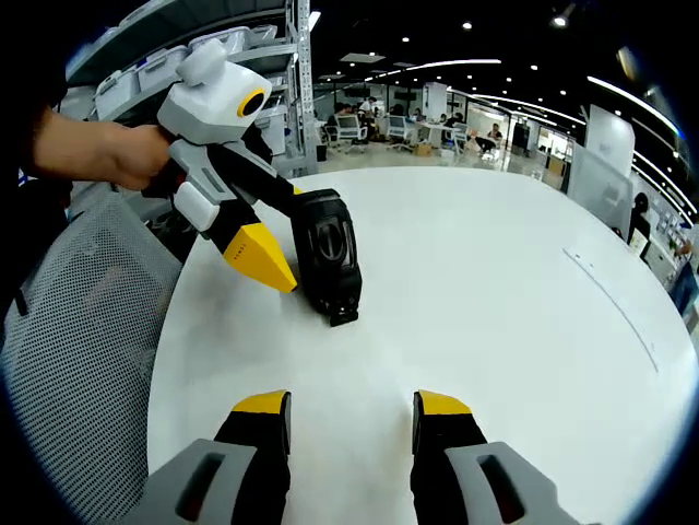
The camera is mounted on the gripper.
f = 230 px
### I'd like to know the distance between the point at (209, 106) and the black tape measure at (329, 255). Tell me briefly.
roughly 0.138 m

### How far does the camera sit from the point at (458, 123)? Tell me briefly.
Its depth is about 3.848 m.

### Tell me the distance from the viewpoint to the black tape measure at (329, 255). Tell me briefly.
Approximately 0.165 m.

